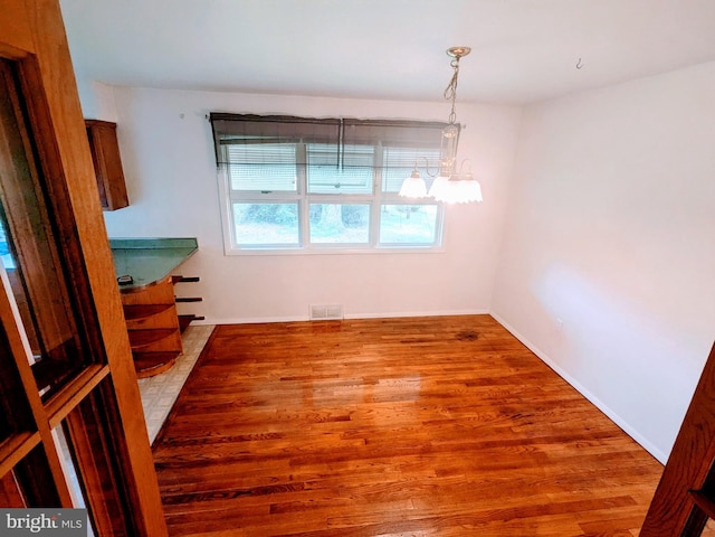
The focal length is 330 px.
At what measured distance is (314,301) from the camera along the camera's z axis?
3727 millimetres

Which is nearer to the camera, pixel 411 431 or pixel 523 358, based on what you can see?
pixel 411 431

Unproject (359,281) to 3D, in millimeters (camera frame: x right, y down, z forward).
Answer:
(19, 145, 3729)

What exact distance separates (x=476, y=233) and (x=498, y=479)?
8.15ft

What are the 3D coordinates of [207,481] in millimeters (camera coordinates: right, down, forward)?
(-844, 1196, 1861)

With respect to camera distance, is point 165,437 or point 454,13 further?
point 165,437

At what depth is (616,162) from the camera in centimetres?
234

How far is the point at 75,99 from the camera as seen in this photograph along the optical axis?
61 cm

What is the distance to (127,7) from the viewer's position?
4.42 feet

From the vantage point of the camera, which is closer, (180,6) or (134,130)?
(180,6)

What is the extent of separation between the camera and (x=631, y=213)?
2240 mm

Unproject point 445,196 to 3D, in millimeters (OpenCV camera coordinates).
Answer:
(456, -375, 1723)

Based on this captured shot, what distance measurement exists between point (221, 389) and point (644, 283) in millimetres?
3101

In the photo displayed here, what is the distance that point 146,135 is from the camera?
9.73ft

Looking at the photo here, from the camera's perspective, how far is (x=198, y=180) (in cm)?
315

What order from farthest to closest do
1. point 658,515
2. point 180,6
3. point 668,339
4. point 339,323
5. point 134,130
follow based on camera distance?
point 339,323 > point 134,130 > point 668,339 > point 180,6 > point 658,515

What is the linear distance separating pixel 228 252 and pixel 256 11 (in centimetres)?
239

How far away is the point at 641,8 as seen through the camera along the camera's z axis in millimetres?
1254

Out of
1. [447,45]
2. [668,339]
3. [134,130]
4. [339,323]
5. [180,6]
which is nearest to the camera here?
[180,6]

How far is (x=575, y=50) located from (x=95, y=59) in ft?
9.20

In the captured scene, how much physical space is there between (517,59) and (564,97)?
1220 millimetres

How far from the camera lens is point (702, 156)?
1.84 meters

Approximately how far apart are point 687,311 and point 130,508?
2.74 m
